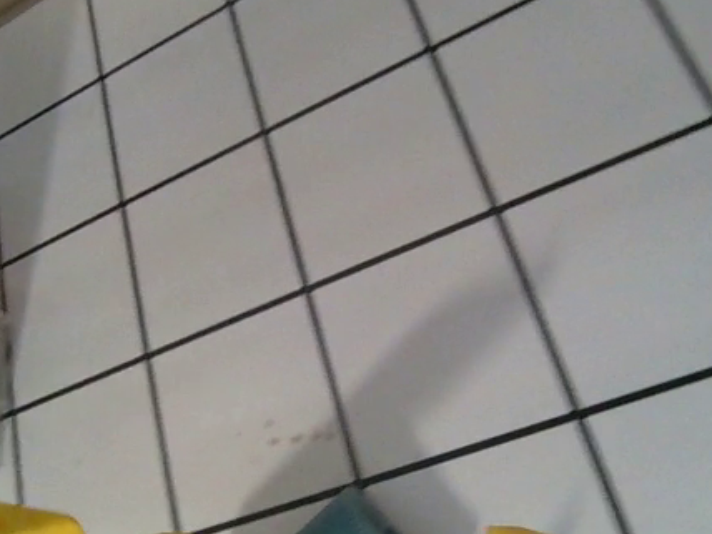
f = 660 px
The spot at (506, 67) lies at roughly 33.6 centimeters from the camera.
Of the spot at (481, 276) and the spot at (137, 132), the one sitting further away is the spot at (137, 132).
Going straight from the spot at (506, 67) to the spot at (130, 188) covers 22.5 centimeters.
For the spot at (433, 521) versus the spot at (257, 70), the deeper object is the spot at (257, 70).
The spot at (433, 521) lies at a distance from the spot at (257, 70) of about 26.8 centimeters.
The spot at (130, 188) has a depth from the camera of 39.7 centimeters.
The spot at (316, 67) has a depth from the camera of 37.7 centimeters.
